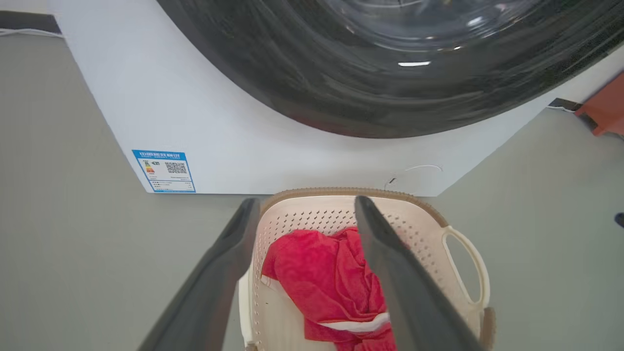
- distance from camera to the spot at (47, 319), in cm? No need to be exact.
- 31 cm or so.
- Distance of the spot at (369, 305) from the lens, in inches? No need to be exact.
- About 14 in.
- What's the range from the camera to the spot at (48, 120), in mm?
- 489 mm.
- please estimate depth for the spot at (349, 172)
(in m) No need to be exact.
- Its depth is about 0.44 m.
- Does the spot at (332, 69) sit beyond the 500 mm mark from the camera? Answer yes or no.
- No.
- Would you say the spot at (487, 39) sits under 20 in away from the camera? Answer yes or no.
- Yes.
